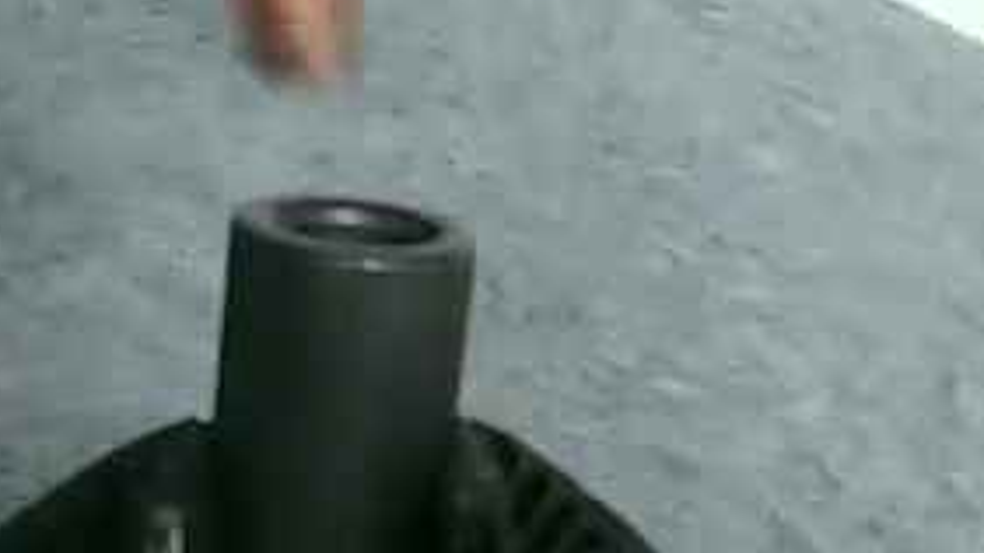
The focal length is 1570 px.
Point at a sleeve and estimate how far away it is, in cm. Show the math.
Location: (337, 372)
Edges: (207, 440), (451, 468)
Size in the image = sqrt((451 - 207)^2 + (468 - 440)^2) = 246 px
Physical size ≈ 1.9 cm
Depth = focal length * physical size / size in the image = 1570 * 1.9 / 246 = 12.1 cm
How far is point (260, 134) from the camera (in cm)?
34.8
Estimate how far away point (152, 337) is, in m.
0.290
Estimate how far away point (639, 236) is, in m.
0.348
